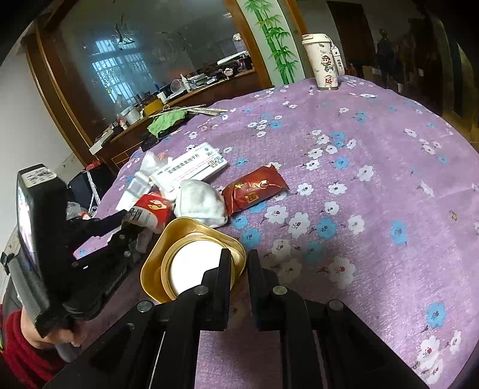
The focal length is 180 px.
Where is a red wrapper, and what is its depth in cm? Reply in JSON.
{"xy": [254, 188], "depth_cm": 18.9}
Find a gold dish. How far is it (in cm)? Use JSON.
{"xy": [155, 269], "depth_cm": 13.4}
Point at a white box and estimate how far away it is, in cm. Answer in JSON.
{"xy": [191, 167], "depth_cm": 25.2}
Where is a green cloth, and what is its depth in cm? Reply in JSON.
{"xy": [167, 119], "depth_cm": 55.3}
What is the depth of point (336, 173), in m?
0.193
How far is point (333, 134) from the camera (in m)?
0.248
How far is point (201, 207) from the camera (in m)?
0.174
